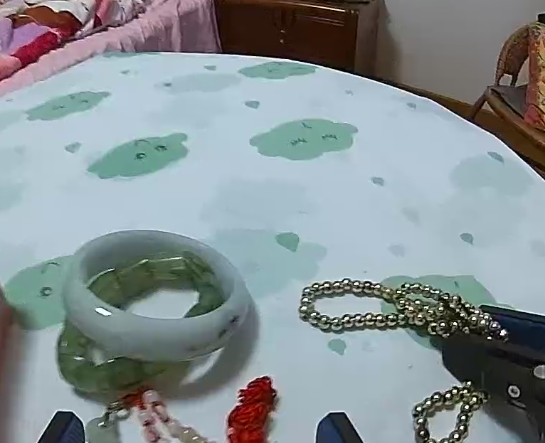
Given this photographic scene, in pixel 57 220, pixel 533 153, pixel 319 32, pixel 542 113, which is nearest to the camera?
pixel 57 220

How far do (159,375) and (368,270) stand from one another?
0.10 meters

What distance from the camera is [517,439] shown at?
0.429 feet

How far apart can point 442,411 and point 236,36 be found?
1611 millimetres

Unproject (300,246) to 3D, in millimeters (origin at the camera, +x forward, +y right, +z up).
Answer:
(210, 13, -12)

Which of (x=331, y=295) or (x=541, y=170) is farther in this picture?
(x=541, y=170)

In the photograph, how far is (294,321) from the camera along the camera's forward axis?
0.574 feet

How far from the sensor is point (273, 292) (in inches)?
7.37

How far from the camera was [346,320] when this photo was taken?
176mm

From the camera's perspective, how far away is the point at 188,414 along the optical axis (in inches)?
5.51

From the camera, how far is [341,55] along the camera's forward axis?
56.96 inches

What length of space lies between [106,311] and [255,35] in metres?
1.56

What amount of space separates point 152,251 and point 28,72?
3.194ft

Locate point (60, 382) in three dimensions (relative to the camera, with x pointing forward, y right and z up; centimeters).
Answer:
(14.5, -8.1, -6.0)

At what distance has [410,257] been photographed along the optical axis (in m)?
0.20

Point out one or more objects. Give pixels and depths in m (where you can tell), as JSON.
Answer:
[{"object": "pale jade bangle", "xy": [159, 299]}, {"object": "wooden nightstand", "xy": [301, 21], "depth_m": 1.431}, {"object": "tablecloth", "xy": [265, 185], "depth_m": 0.248}, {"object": "necklace", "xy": [379, 302]}]

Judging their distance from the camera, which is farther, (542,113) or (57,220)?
(542,113)

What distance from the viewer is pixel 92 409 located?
13.8 centimetres
